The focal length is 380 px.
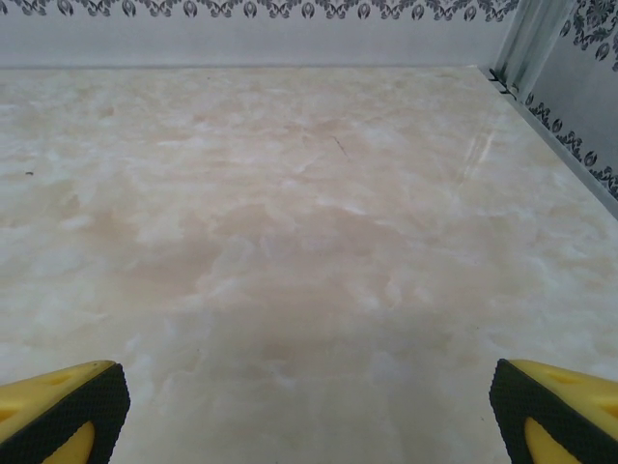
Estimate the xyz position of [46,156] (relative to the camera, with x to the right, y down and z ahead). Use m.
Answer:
(-0.193, -0.059, 0.276)

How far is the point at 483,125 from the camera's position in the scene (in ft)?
1.111

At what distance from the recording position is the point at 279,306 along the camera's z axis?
0.658ft

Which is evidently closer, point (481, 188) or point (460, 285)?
point (460, 285)

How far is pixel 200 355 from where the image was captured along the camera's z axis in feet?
0.591

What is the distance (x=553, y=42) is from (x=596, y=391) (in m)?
0.465

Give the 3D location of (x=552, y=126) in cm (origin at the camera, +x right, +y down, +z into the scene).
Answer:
(27.1, -12.2, 41.8)

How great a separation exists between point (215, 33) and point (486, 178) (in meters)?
0.306

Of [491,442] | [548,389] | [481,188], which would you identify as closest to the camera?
[548,389]

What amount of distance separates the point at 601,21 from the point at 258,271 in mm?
402

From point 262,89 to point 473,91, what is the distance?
0.696 ft

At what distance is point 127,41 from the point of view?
0.388 meters

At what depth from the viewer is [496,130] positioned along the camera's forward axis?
0.333 meters

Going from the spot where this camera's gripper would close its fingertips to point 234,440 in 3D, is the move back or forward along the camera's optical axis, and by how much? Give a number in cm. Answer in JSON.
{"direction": "forward", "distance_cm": 6.3}

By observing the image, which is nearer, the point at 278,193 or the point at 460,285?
the point at 460,285

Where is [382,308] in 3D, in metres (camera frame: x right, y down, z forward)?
(0.039, 0.039, 0.203)

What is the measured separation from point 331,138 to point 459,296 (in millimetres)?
164

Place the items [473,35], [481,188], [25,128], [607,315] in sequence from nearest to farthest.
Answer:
1. [607,315]
2. [481,188]
3. [25,128]
4. [473,35]

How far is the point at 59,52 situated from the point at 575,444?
1.619ft

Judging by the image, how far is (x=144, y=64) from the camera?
0.393 m

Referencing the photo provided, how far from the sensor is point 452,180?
0.282 metres

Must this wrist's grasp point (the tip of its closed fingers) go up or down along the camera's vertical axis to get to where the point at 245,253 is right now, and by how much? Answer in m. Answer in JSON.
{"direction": "up", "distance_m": 0.025}

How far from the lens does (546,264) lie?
9.07 inches

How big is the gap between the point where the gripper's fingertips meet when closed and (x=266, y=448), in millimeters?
82

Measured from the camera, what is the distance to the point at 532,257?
23.4 cm

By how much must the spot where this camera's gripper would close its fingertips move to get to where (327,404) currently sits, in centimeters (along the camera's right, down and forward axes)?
(0.8, 3.9, 7.5)

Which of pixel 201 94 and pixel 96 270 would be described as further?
pixel 201 94
